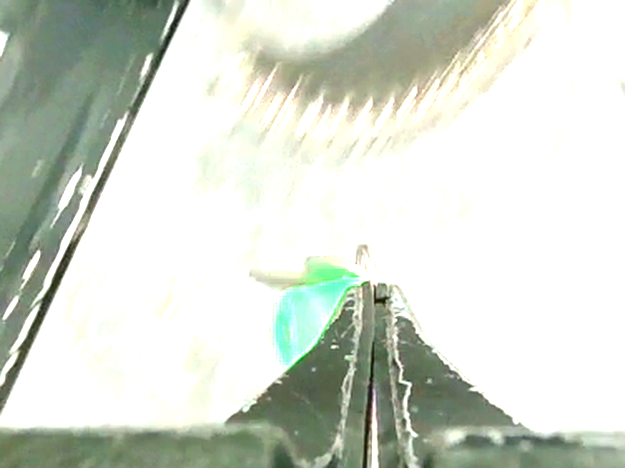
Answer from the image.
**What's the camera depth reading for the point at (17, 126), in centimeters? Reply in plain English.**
32.5 centimetres or so.

